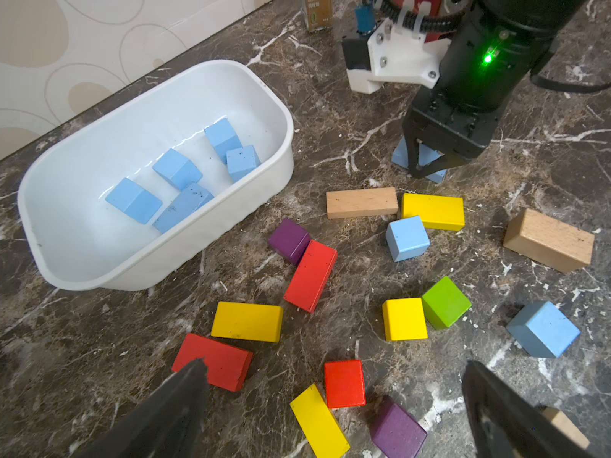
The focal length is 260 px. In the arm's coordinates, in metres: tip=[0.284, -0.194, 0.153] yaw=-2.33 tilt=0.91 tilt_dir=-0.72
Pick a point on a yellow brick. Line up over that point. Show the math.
Yellow brick: at (434, 212)
Spot straight below the gripper: (344, 364)
Offset right in the image ≈ 0.095 m
Offset up in the image ≈ 0.130 m
Image right, in the arm's axes = (cos(yaw), sin(yaw)) = (cos(-2.33), sin(-2.33)) = (-0.688, -0.725)
Image up, in the arm's axes = (-sin(yaw), cos(yaw)) = (0.725, -0.688)
Move = offset right · image right + offset up · image up = 0.095 · (-0.688, -0.725) + 0.130 · (0.725, -0.688) = (0.029, -0.158) m
Target = tip + move = (0.284, -0.194) + (0.029, -0.158) = (0.313, -0.352) m
Distance to move = √(0.029² + (-0.158)²) = 0.161 m
Lined up before moving (within 0.02 m)? 0.161 ≥ 0.02, so no
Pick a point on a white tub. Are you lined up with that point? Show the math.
White tub: at (284, 115)
Spot straight below the gripper: (344, 364)
Offset right in the image ≈ -0.054 m
Offset up in the image ≈ 0.209 m
Image right, in the arm's axes = (cos(yaw), sin(yaw)) = (cos(-2.33), sin(-2.33)) = (-0.688, -0.725)
Image up, in the arm's axes = (-sin(yaw), cos(yaw)) = (0.725, -0.688)
Move = offset right · image right + offset up · image up = -0.054 · (-0.688, -0.725) + 0.209 · (0.725, -0.688) = (0.189, -0.105) m
Target = tip + move = (0.284, -0.194) + (0.189, -0.105) = (0.473, -0.299) m
Distance to move = √(0.189² + (-0.105)²) = 0.216 m
Lined up (within 0.02 m)? 0.216 ≥ 0.02, so no
